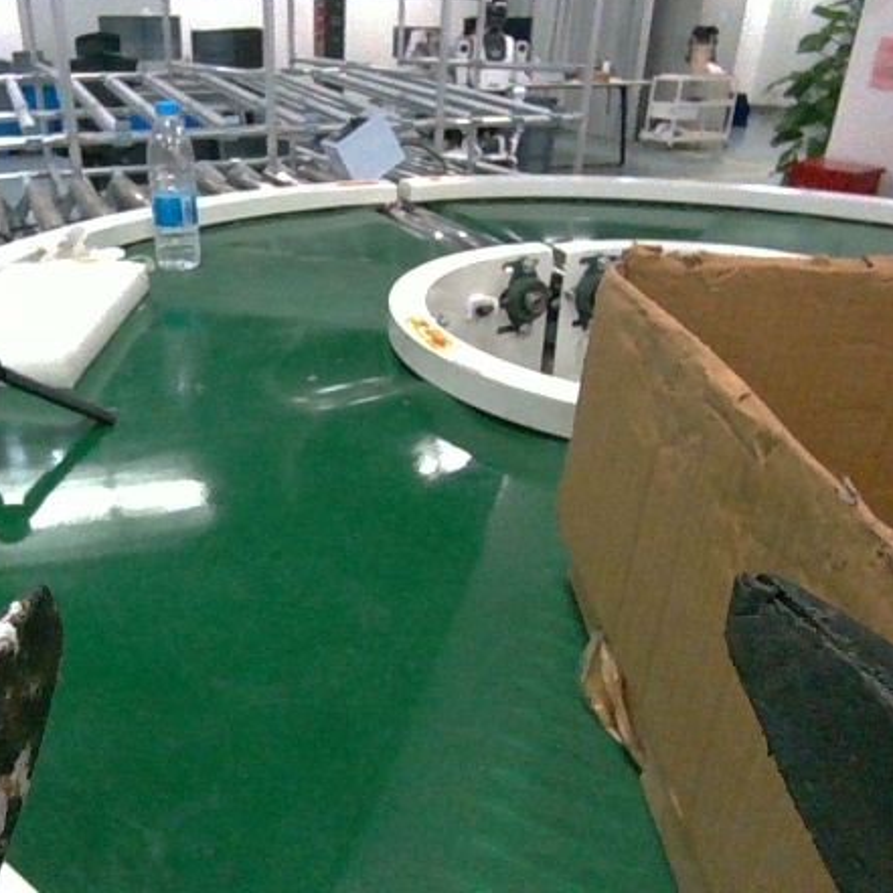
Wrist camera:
* **the green conveyor belt at (302, 563) offset from gripper (L/R):** Left 2.8 centimeters.
* **the green conveyor belt at (302, 563) distance along gripper axis:** 33.5 centimeters.
* **forward distance from the jaw tips along the gripper's axis to the brown cardboard box:** 31.9 centimeters.
* **side offset from the jaws to the brown cardboard box:** Right 26.2 centimeters.
